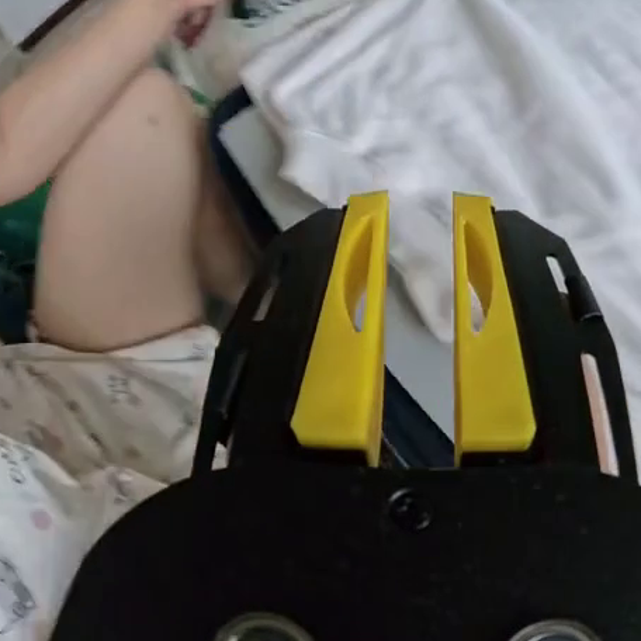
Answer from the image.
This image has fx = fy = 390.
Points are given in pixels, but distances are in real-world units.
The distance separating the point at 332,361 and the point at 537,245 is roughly 2in.
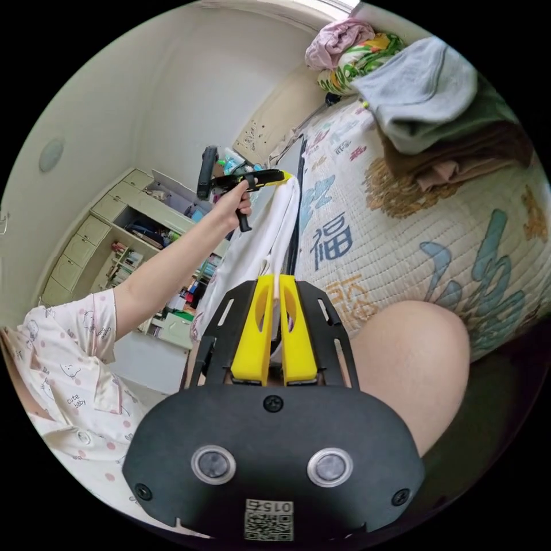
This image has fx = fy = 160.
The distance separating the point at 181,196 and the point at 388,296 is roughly 144in.
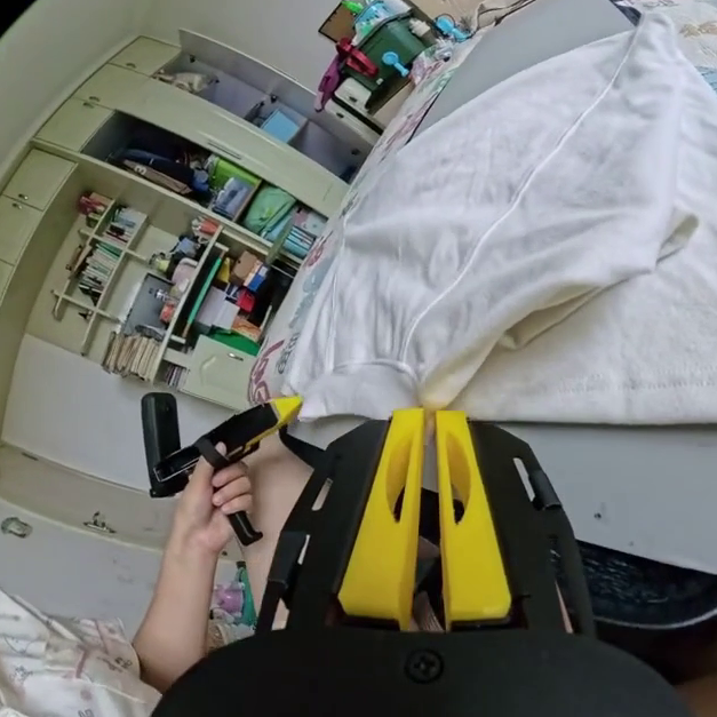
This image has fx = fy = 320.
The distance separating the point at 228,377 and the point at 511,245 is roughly 95in.
